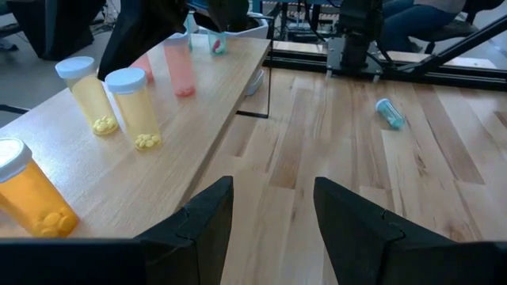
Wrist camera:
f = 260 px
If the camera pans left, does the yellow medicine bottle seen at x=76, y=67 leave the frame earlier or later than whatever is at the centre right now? Later.
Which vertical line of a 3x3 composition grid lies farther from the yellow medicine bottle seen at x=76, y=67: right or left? Right.
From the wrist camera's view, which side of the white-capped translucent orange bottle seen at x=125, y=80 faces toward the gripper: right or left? Right.
